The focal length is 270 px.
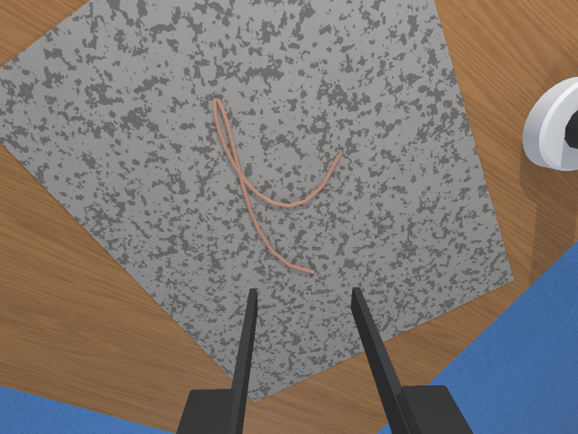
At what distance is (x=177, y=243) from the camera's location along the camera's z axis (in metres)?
0.301

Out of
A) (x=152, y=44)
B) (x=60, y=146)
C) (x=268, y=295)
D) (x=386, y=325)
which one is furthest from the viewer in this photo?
(x=386, y=325)

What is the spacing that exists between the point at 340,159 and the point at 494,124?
0.163m

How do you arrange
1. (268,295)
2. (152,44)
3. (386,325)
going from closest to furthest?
(152,44) → (268,295) → (386,325)

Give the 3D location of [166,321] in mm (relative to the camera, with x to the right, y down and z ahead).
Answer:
(-153, 130, 341)

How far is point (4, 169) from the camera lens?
10.30 inches

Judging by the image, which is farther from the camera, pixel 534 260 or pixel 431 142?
pixel 534 260

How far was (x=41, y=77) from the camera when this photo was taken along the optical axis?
0.235 meters

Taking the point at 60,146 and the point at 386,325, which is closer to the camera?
the point at 60,146

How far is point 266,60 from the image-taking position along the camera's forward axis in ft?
0.796

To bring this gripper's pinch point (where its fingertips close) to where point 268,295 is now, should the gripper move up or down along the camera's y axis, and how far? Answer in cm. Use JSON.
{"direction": "down", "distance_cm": 5.4}

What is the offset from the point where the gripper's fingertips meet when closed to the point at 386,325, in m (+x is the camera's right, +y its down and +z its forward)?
(0.122, 0.103, 0.225)

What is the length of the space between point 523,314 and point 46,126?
6.182ft

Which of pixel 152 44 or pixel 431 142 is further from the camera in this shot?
pixel 431 142

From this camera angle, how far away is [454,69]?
0.259 metres

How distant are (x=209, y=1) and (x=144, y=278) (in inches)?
11.12

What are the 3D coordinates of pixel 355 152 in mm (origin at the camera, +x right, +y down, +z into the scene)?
(68, -66, 279)

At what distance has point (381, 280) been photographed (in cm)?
34.0

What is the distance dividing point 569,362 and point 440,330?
75.01 inches

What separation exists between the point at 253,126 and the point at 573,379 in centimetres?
238.9

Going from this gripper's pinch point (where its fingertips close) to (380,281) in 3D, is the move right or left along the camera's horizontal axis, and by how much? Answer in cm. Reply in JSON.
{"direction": "right", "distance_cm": 10.6}

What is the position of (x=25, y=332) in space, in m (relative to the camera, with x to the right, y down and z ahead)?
(-0.319, 0.140, 0.332)

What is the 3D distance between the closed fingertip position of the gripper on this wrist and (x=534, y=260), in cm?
36.8

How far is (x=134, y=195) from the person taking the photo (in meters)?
0.278

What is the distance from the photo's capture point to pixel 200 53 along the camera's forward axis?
0.237m

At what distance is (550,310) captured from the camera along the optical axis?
4.529 feet

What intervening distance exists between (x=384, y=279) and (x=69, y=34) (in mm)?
393
